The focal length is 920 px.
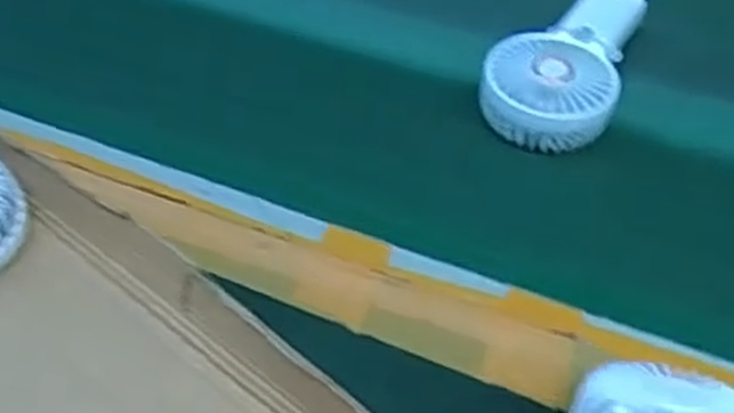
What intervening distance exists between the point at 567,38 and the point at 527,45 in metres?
0.050

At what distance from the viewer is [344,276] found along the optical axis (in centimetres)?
56.7

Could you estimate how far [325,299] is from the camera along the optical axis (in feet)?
1.825

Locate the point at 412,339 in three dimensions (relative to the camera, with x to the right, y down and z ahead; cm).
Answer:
(2.5, 7.9, 54.7)

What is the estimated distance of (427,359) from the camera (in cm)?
53.8

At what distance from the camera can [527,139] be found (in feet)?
2.116

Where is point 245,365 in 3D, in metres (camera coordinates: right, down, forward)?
(-0.070, 0.091, 0.519)

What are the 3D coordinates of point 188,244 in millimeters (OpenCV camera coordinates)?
(-109, 23, 546)

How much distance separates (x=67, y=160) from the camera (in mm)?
580

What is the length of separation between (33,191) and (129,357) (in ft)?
0.440

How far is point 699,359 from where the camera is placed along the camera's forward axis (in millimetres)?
532

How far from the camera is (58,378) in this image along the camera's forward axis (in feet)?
1.702

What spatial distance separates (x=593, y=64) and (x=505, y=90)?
63 millimetres

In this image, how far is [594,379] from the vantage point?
0.479m

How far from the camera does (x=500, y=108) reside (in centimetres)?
64.7

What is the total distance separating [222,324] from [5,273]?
0.489ft

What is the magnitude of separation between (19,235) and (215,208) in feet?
0.410
